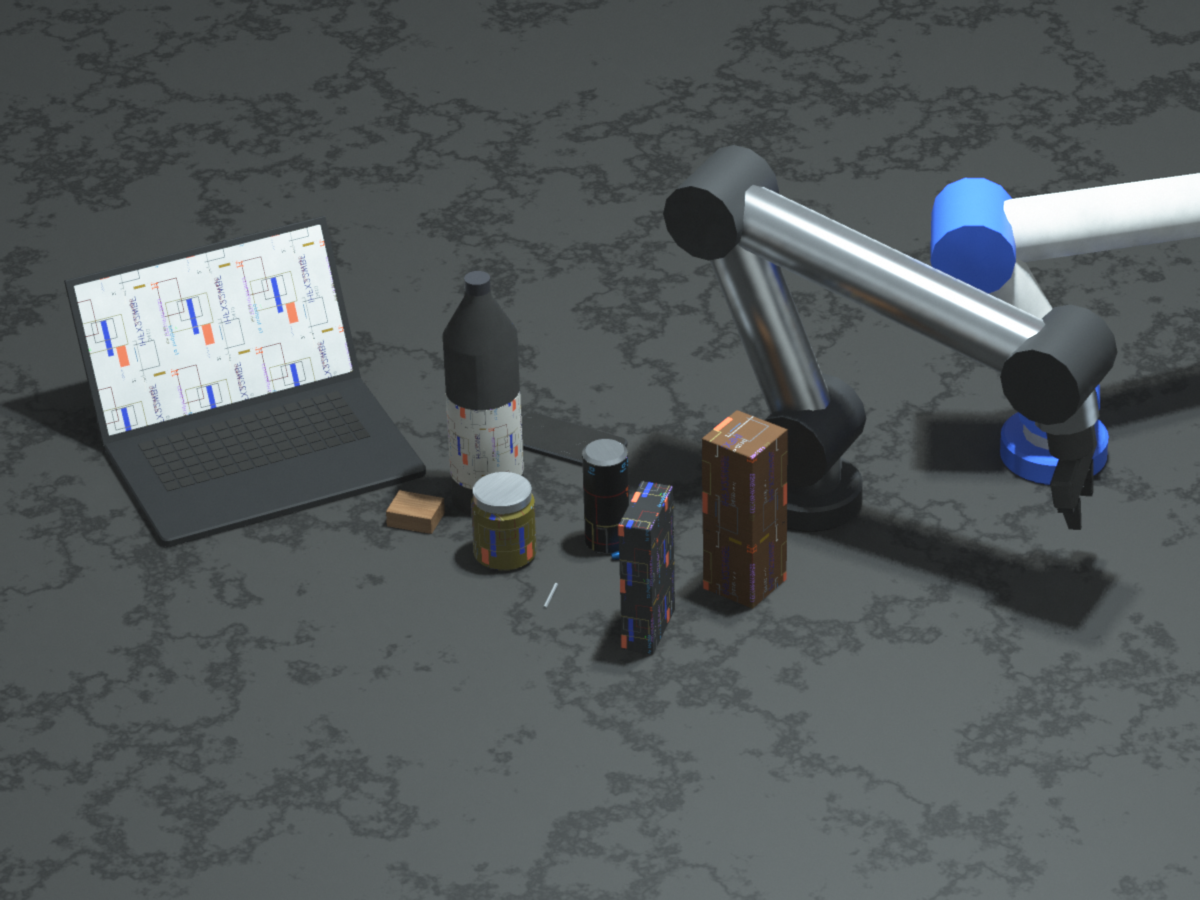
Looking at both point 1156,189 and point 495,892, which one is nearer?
point 495,892

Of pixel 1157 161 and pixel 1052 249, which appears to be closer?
pixel 1052 249

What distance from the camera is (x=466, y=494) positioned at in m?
4.468

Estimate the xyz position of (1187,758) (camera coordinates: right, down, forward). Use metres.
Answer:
(0.640, 0.336, 4.078)

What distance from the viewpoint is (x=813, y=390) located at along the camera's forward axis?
14.364 feet

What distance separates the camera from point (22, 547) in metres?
4.452

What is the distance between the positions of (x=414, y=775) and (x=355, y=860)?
150mm

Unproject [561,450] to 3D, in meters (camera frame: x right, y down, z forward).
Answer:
(-0.047, 0.001, 4.577)

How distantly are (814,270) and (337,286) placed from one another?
726 mm

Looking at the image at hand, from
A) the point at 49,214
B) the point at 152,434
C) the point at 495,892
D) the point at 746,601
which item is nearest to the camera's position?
the point at 495,892

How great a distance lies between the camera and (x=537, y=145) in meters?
5.205

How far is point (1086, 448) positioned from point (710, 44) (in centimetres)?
140.7

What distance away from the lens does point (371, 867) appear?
3.963m

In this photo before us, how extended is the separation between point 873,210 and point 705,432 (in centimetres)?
57.2

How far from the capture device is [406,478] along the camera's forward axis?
178.74 inches

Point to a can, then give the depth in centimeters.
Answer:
(604, 493), 435.7 centimeters

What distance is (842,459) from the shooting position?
450.0 cm

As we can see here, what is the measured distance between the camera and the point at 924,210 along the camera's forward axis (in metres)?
5.037
